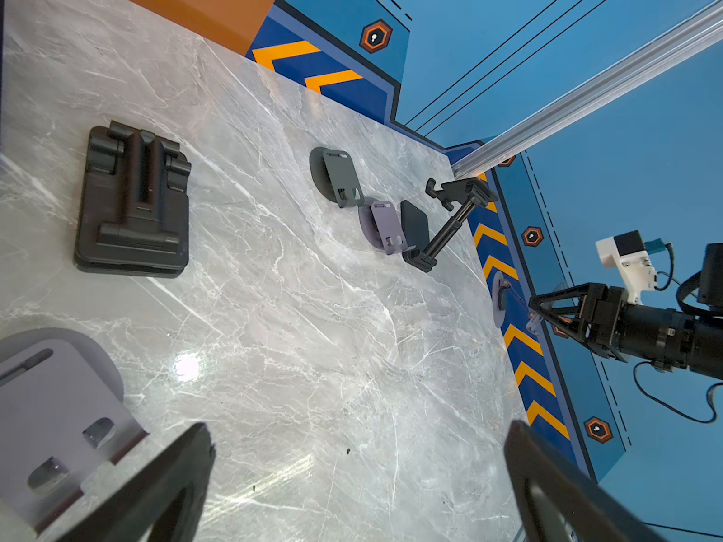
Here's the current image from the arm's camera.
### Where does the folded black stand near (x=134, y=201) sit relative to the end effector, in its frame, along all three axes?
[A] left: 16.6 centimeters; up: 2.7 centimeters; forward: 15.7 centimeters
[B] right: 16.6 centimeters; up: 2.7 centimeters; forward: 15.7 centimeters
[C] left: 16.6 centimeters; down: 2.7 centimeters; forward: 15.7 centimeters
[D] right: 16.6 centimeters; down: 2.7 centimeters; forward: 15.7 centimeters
A

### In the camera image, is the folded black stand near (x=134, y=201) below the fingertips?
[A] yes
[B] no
B

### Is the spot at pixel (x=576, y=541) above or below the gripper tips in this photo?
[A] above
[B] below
B

